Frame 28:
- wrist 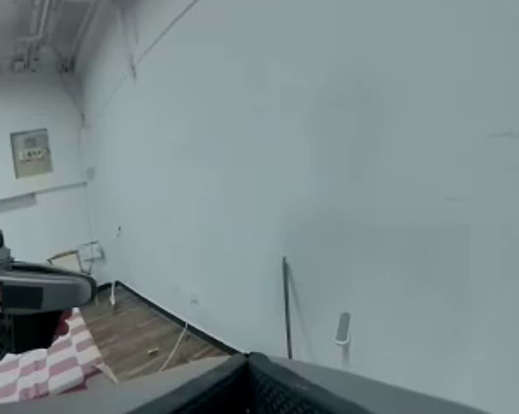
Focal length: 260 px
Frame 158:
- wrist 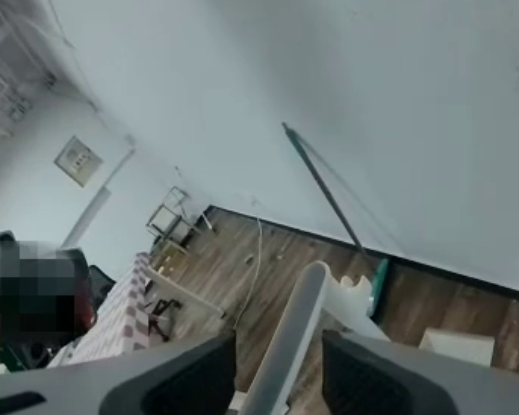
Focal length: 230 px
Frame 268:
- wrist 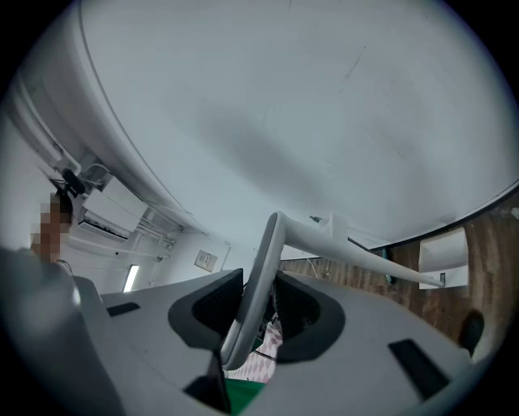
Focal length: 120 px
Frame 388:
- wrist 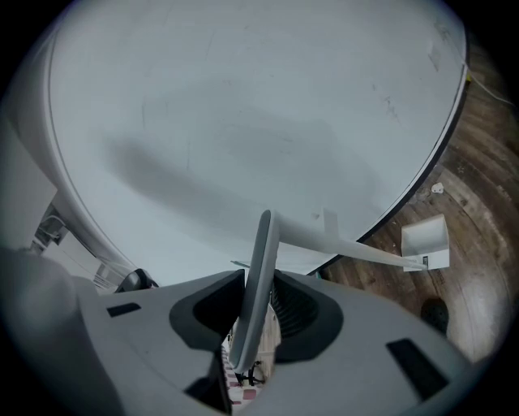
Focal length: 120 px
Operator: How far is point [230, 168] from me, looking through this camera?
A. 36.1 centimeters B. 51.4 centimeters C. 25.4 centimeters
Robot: A. 36.1 centimeters
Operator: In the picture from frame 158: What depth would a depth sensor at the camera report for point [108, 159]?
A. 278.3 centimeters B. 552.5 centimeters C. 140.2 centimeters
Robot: A. 278.3 centimeters
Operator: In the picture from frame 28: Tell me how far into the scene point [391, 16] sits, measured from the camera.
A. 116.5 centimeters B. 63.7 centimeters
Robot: B. 63.7 centimeters
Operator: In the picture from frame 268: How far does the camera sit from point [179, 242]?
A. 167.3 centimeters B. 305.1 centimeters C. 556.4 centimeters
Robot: B. 305.1 centimeters
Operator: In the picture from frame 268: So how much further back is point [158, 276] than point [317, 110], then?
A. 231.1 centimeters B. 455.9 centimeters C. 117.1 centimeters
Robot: A. 231.1 centimeters
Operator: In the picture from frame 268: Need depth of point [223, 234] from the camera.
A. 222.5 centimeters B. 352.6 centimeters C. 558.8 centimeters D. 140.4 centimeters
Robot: A. 222.5 centimeters
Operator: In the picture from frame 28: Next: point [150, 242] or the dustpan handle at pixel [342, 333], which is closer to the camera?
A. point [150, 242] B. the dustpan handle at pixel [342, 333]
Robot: B. the dustpan handle at pixel [342, 333]
